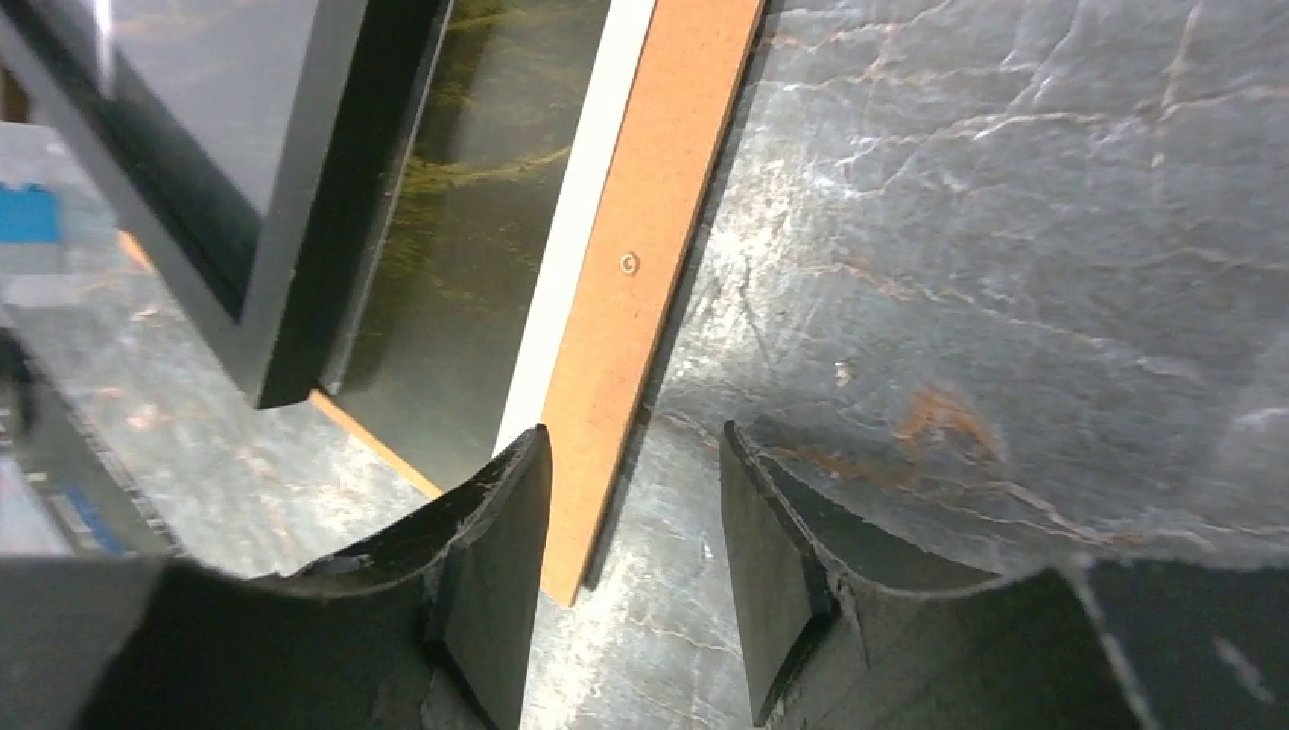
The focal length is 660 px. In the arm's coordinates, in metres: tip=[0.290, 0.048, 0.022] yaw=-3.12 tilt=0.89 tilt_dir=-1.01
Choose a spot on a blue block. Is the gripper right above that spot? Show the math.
Blue block: at (29, 204)
Spot straight below the gripper: (672, 425)
Offset right in the image ~ -0.424 m
Offset up in the image ~ 0.074 m
Image right, in the arm's axes = (cos(yaw), sin(yaw)) = (cos(-3.12), sin(-3.12)) = (-1.000, -0.022)
Image up, in the arm's axes = (-sin(yaw), cos(yaw)) = (0.022, -1.000)
Move = offset right * image right + offset up * image up = -0.424 * (-1.000, -0.022) + 0.074 * (0.022, -1.000) = (0.426, -0.065) m
New position = tip + move = (0.290, 0.048) + (0.426, -0.065) = (0.716, -0.017) m
Length of the move = sqrt(0.426**2 + (-0.065)**2) = 0.431 m
Lined up (within 0.02 m)? 0.431 >= 0.02, so no
